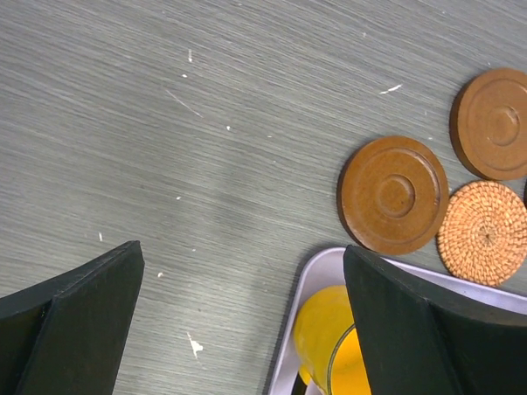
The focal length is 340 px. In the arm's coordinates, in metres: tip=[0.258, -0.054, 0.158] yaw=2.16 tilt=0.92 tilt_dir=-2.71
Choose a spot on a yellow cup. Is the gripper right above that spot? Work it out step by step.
Yellow cup: pixel (326, 338)
Spot straight below the gripper: (209, 234)
Offset right in the picture ≈ 0.075 m
Offset up in the picture ≈ -0.068 m
Picture right, in the arm's axes = (cos(yaw), sin(yaw)) = (cos(2.16), sin(2.16)) = (-0.556, 0.831)
Picture up, in the arm's axes = (-sin(yaw), cos(yaw)) = (-0.831, -0.556)
Move = offset right × picture right + offset up × picture up = 0.075 × (-0.556, 0.831) + (-0.068) × (-0.831, -0.556) = (0.015, 0.100) m
Goal = tip + move = (0.258, -0.054) + (0.015, 0.100) = (0.273, 0.046) m
Distance to move = √(0.015² + 0.100²) = 0.101 m
Lined up (within 0.02 m)? 0.101 ≥ 0.02, so no
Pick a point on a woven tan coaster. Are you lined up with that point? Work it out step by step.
Woven tan coaster: pixel (483, 231)
Spot straight below the gripper: (209, 234)
Offset right in the picture ≈ 0.270 m
Offset up in the picture ≈ 0.004 m
Picture right, in the arm's axes = (cos(yaw), sin(yaw)) = (cos(2.16), sin(2.16)) = (-0.556, 0.831)
Picture up, in the arm's axes = (-sin(yaw), cos(yaw)) = (-0.831, -0.556)
Move = offset right × picture right + offset up × picture up = 0.270 × (-0.556, 0.831) + 0.004 × (-0.831, -0.556) = (-0.153, 0.222) m
Goal = tip + move = (0.258, -0.054) + (-0.153, 0.222) = (0.105, 0.168) m
Distance to move = √((-0.153)² + 0.222²) = 0.270 m
Lined up (within 0.02 m)? 0.270 ≥ 0.02, so no
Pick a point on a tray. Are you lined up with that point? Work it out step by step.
Tray: pixel (323, 271)
Spot straight below the gripper: (209, 234)
Offset right in the picture ≈ 0.101 m
Offset up in the picture ≈ -0.032 m
Picture right, in the arm's axes = (cos(yaw), sin(yaw)) = (cos(2.16), sin(2.16)) = (-0.556, 0.831)
Picture up, in the arm's axes = (-sin(yaw), cos(yaw)) = (-0.831, -0.556)
Move = offset right × picture right + offset up × picture up = 0.101 × (-0.556, 0.831) + (-0.032) × (-0.831, -0.556) = (-0.030, 0.102) m
Goal = tip + move = (0.258, -0.054) + (-0.030, 0.102) = (0.228, 0.048) m
Distance to move = √((-0.030)² + 0.102²) = 0.106 m
Lined up (within 0.02 m)? 0.106 ≥ 0.02, so no
